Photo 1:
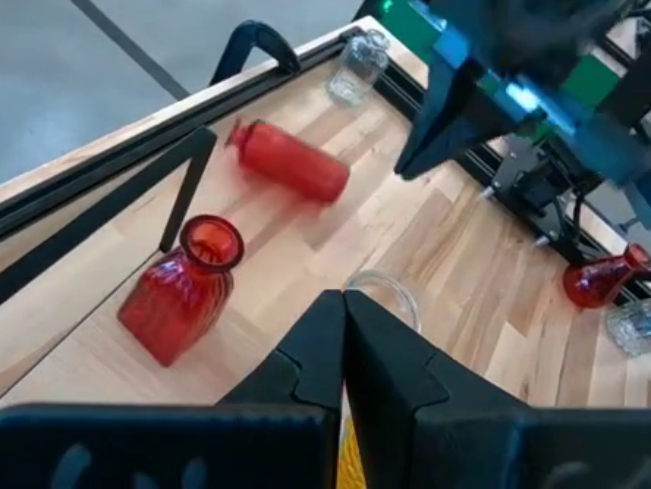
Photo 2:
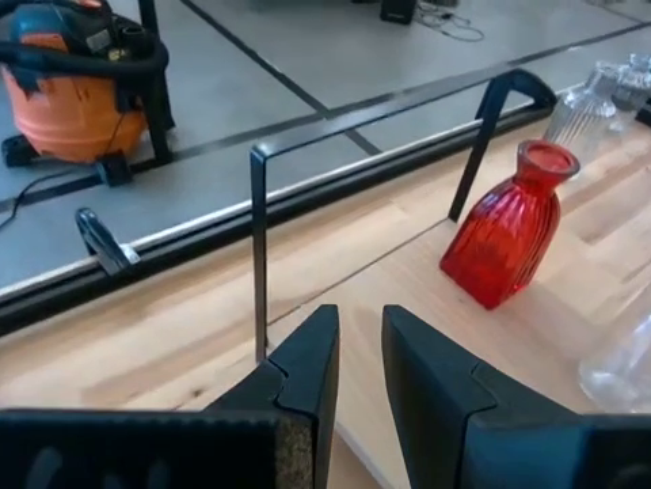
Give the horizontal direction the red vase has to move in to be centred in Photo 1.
right
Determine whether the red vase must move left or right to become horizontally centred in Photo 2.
left
